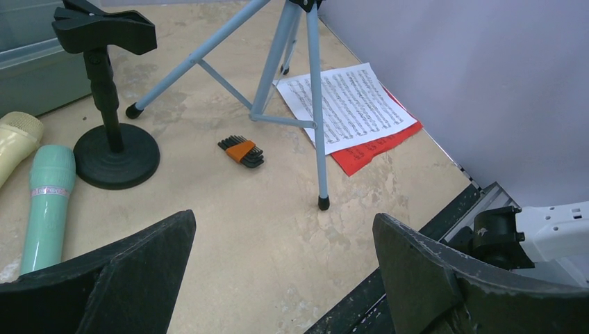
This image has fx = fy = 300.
With respect to the gripper, is the tan microphone at <21, 126> located on the left or on the right? Reply in plain English.
Pretty sure it's left.
What's the approach distance from the fingertips to the teal microphone at <52, 175> in mm? Reply in plain English.
151 millimetres or so.
Is the teal microphone at <52, 175> leftward or rightward of the gripper? Reply in plain English.
Easy: left.
What is the distance that the fingertips are from the round-base holder at <113, 170> in mm? Reply in plain English.
I'd put it at 359 millimetres.
How far must I push the gripper forward so the fingertips line up with the tan microphone at <21, 126> in mm? Reply in plain English.
Around 205 millimetres forward.
